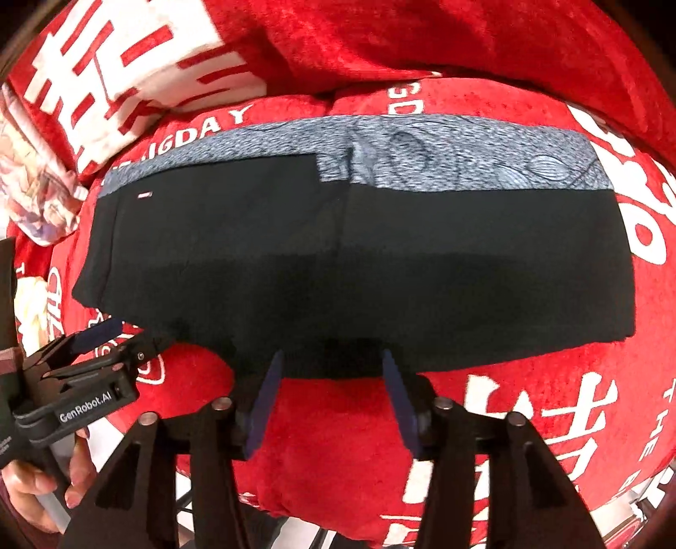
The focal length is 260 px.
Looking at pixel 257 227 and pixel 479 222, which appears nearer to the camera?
pixel 479 222

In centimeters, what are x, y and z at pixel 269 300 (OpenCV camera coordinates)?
(-4.5, 0.9, 18.6)

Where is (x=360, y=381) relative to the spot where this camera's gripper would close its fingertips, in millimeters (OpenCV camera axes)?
(18, 27, 41)

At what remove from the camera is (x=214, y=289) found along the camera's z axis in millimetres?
198

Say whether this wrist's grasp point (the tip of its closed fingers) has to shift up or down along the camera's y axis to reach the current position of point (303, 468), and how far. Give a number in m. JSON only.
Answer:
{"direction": "down", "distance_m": 0.116}

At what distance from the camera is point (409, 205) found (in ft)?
0.502

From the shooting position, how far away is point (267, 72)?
19.2 cm

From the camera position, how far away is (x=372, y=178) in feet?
0.486

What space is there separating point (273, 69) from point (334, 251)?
0.202 meters

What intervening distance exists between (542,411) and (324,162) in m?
0.243

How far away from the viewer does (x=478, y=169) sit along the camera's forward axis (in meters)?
0.133

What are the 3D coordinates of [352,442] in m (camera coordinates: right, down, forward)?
(0.015, 0.114, 0.170)

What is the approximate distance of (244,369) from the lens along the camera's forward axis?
19.1 centimetres

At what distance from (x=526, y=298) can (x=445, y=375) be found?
0.241ft

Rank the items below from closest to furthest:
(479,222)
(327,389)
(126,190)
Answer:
(479,222)
(327,389)
(126,190)

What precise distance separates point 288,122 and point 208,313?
17.1 cm

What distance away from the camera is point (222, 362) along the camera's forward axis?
0.202 metres

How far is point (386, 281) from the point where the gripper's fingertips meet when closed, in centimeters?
6.2

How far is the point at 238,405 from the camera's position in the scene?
0.254ft

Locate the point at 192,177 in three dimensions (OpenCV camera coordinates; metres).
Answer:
(-0.132, -0.105, 0.205)

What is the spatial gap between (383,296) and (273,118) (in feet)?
0.701

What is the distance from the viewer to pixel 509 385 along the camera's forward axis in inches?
5.50

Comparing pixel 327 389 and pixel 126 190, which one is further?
pixel 126 190

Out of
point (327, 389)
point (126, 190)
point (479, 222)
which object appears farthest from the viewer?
point (126, 190)

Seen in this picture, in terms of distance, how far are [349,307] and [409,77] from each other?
23.0 cm

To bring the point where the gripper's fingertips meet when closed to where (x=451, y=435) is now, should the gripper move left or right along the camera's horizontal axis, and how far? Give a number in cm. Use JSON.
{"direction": "right", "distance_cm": 3.3}

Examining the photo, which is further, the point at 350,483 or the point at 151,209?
the point at 151,209
